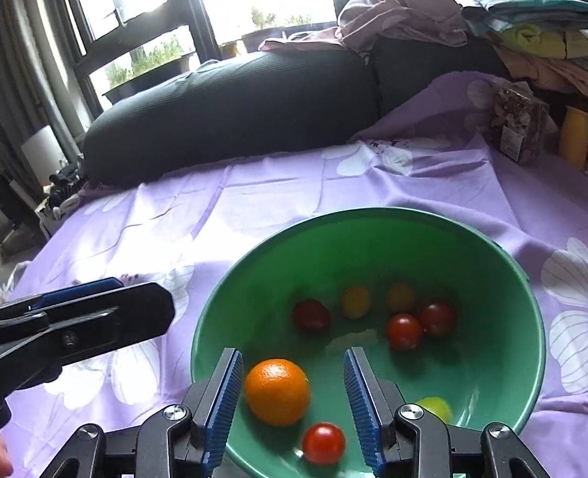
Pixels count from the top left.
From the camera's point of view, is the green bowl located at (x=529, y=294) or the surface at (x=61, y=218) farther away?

Depth comparison of the surface at (x=61, y=218) and the green bowl located at (x=529, y=294): the farther is the surface at (x=61, y=218).

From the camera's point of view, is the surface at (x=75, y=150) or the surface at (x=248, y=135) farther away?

Depth comparison of the surface at (x=248, y=135) and the surface at (x=75, y=150): the farther is the surface at (x=75, y=150).

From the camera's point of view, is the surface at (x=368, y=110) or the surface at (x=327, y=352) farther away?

Depth comparison of the surface at (x=327, y=352) and the surface at (x=368, y=110): the farther is the surface at (x=368, y=110).

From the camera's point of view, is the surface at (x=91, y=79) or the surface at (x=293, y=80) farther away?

Depth comparison of the surface at (x=293, y=80) and the surface at (x=91, y=79): the farther is the surface at (x=91, y=79).

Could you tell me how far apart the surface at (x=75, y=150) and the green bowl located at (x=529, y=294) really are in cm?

The direct distance between the surface at (x=75, y=150) and the green bowl located at (x=529, y=294) works out to 152.6 centimetres.

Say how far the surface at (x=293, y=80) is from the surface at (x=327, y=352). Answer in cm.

The 3D distance between the surface at (x=293, y=80) and the surface at (x=327, y=352) comes to 50.7 centimetres.

